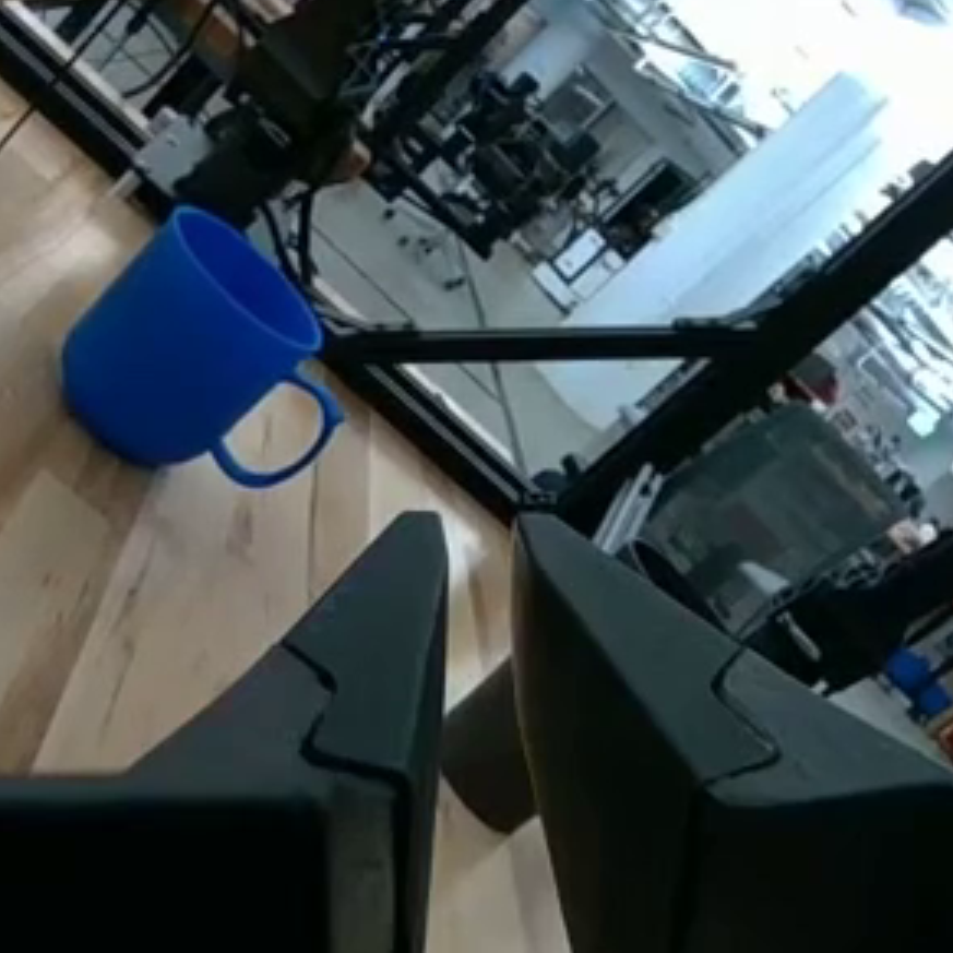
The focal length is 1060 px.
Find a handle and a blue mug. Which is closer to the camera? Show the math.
Handle: at (240, 473), depth ~ 50.4 cm
Blue mug: at (198, 335), depth ~ 44.8 cm
Depths: 44.8 < 50.4
Closer to the camera: blue mug
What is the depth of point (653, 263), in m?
4.424
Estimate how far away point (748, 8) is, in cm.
451.9
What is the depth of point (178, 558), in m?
0.455
